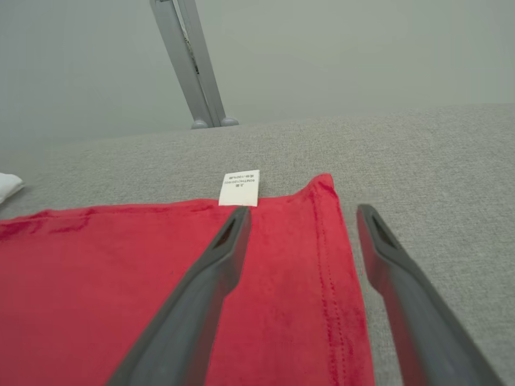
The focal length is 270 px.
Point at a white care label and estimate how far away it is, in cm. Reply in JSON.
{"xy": [238, 188], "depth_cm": 18.7}
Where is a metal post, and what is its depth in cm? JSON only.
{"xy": [189, 64], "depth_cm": 51.3}
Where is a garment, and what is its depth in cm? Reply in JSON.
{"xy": [84, 279], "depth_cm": 15.3}
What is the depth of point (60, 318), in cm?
13.7
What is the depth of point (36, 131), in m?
0.597
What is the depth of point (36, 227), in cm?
18.2
